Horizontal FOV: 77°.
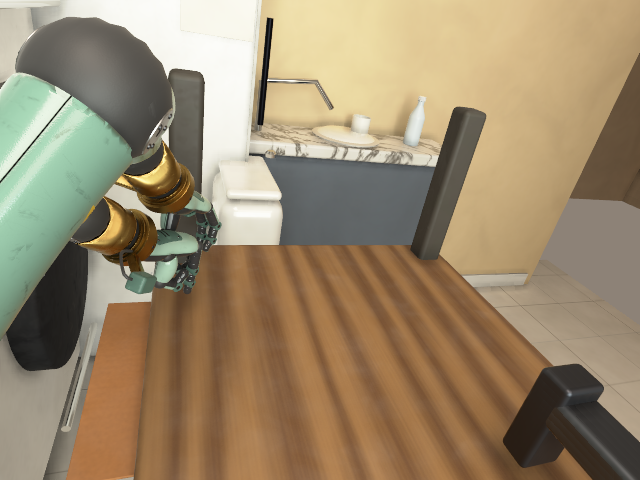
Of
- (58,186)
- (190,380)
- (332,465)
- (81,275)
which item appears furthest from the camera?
(81,275)

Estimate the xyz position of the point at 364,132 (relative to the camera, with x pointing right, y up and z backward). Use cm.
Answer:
(18.3, 44.3, -166.8)

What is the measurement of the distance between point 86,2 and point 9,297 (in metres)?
1.149

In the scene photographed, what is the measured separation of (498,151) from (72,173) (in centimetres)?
218.1

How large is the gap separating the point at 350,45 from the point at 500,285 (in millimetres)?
1756

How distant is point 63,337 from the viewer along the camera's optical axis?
103.9 cm

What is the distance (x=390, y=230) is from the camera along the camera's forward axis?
179.8 cm

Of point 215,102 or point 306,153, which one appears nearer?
point 215,102

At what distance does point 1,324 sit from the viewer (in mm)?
179

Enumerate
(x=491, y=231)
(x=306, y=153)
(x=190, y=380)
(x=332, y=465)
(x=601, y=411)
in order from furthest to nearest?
(x=491, y=231)
(x=306, y=153)
(x=190, y=380)
(x=332, y=465)
(x=601, y=411)

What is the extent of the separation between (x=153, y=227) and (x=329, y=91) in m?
1.370

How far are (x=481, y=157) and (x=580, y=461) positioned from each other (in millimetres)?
1899

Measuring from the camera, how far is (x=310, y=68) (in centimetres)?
160.5

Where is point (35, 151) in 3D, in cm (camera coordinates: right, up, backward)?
(-12.3, 3.8, -17.5)

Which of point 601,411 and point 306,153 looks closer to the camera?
point 601,411

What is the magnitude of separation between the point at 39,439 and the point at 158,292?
80.7 cm

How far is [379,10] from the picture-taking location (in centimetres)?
157.2

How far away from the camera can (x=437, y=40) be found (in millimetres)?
1695

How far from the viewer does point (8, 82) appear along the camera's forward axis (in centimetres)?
18.4

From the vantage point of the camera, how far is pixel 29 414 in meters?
1.005

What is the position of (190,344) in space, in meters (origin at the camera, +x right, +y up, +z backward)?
(-0.173, -0.140, -0.542)

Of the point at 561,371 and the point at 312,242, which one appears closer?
the point at 561,371

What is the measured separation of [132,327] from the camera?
57.3 cm
